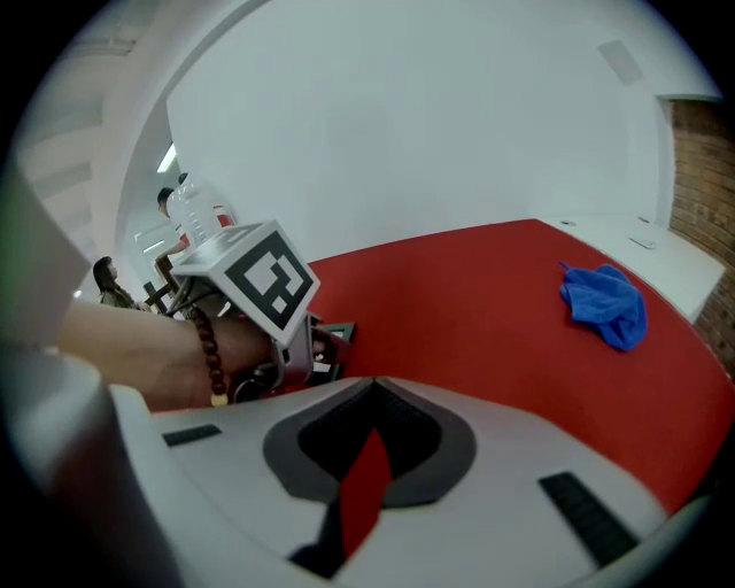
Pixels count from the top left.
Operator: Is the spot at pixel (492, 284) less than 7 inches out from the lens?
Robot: no
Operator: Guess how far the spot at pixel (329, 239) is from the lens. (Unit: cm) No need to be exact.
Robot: Estimated at 70 centimetres.
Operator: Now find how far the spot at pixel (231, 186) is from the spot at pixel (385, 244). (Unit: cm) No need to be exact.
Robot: They're about 78 centimetres apart.
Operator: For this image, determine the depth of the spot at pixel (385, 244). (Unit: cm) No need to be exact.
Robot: It's about 68 centimetres away.
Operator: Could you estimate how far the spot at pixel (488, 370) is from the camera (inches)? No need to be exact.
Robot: I'd say 7 inches.
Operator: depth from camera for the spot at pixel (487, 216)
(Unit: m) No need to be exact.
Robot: 0.56 metres, roughly.
